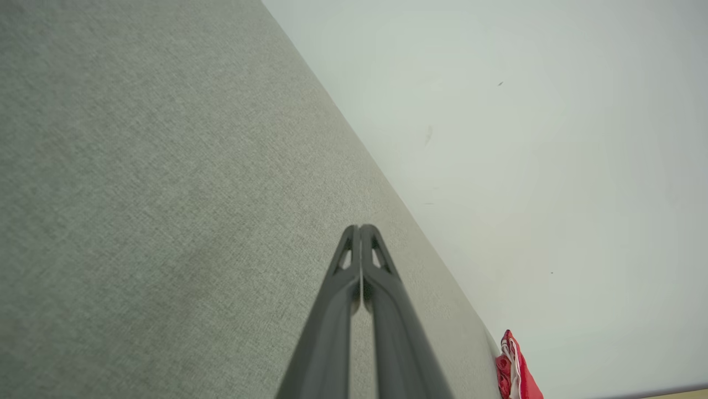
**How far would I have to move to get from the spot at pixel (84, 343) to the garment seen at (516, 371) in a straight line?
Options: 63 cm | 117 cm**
63 cm

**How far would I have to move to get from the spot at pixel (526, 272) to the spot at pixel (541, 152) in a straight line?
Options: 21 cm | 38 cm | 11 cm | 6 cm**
38 cm

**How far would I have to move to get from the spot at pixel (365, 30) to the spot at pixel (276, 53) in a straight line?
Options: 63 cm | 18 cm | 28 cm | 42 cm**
28 cm

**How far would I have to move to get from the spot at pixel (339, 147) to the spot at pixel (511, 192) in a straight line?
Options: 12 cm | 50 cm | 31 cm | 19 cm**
50 cm

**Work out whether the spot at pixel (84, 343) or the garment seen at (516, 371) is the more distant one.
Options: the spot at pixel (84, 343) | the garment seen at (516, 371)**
the garment seen at (516, 371)

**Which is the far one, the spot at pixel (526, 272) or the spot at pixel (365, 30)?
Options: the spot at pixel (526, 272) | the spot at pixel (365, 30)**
the spot at pixel (526, 272)

